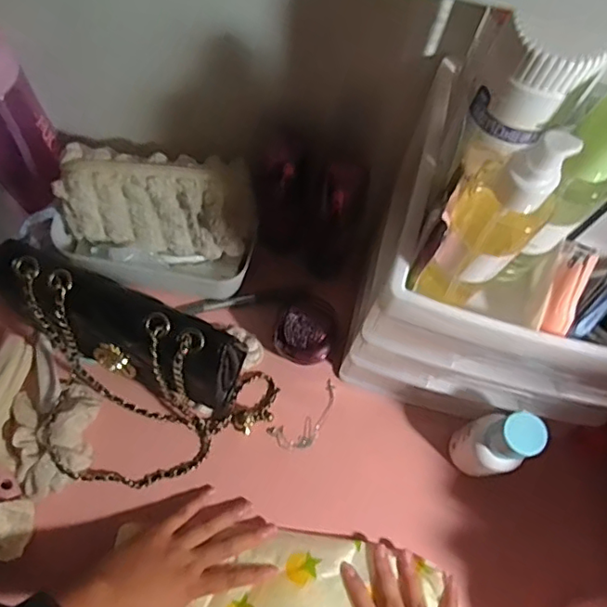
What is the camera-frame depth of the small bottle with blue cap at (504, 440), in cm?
50.1
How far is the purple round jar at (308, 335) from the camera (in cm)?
56.0
